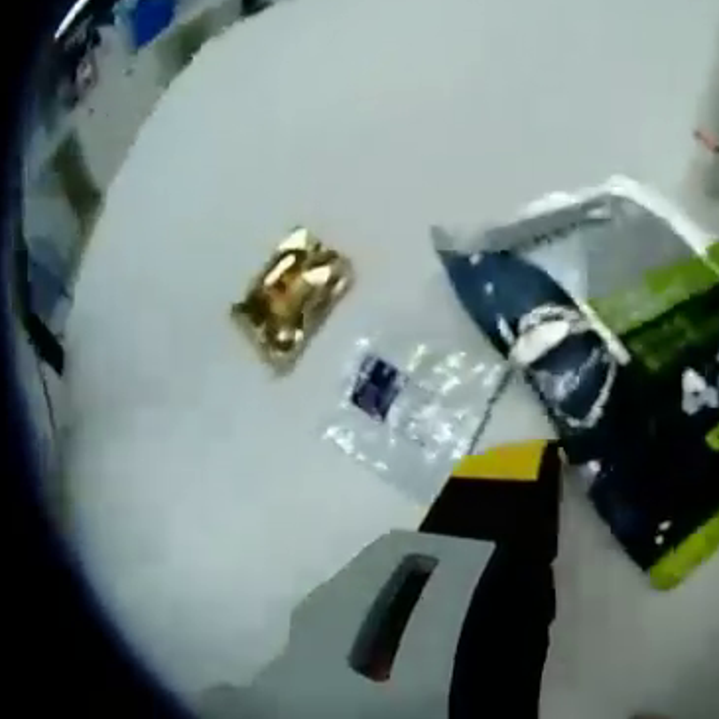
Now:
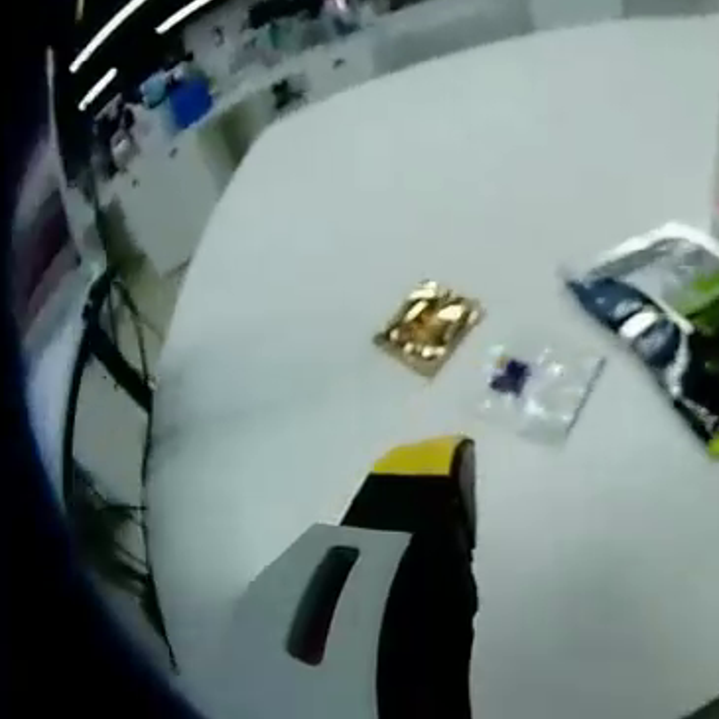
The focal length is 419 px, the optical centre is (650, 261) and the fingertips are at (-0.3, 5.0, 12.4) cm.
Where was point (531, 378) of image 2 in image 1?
[399, 394]
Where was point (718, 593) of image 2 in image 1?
out of view
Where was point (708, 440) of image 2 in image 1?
[646, 558]
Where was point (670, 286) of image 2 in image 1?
[601, 277]
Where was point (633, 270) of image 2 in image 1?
[546, 242]
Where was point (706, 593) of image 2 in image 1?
out of view
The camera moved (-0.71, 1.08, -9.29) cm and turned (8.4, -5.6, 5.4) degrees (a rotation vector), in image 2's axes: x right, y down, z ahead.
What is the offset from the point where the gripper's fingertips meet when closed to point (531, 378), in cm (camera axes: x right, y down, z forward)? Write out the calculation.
Match in image 1: (399, 394)
Lens distortion: too large to triangulate
Estimated depth ~ 22.1 cm
Right of the camera ~ -6.7 cm
Down from the camera ~ 6.5 cm
From the fingertips = (right, down, depth) - fingertips = (-6.7, 6.5, 22.1) - (-0.3, 5.0, 12.4) = (-6.4, 1.5, 9.7) cm
Would closing now pinch that exact spot? no
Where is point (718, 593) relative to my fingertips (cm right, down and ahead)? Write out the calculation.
Match in image 1: out of view, so can't triangulate
Estimated depth ~ 13.7 cm
Right of the camera ~ 2.9 cm
Down from the camera ~ 14.3 cm
From the fingertips = (right, down, depth) - fingertips = (2.9, 14.3, 13.7) - (-0.3, 5.0, 12.4) = (3.2, 9.3, 1.3) cm
Would closing now pinch that exact spot? no
